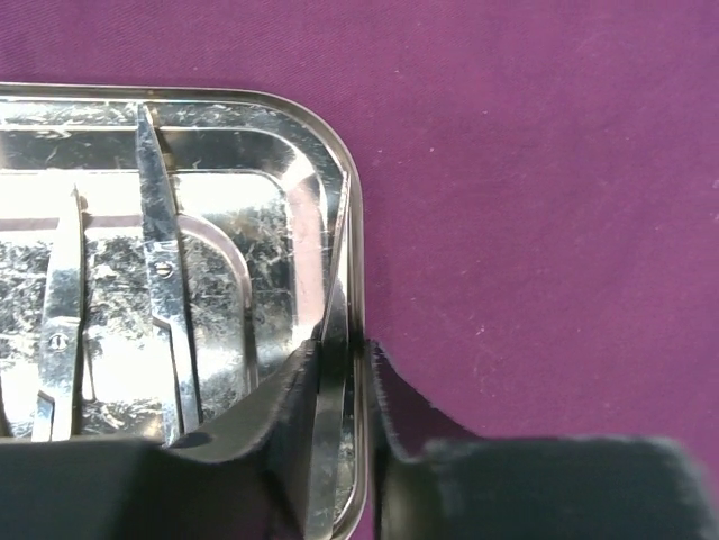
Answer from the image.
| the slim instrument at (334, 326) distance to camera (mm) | 140 |
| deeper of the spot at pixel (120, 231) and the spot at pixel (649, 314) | spot at pixel (649, 314) |
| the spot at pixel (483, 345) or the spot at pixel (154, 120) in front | spot at pixel (154, 120) |
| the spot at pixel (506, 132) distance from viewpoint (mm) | 151 |
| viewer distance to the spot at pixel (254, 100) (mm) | 132 |
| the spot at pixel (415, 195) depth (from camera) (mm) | 148 |
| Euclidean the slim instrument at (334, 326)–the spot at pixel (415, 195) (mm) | 52 |
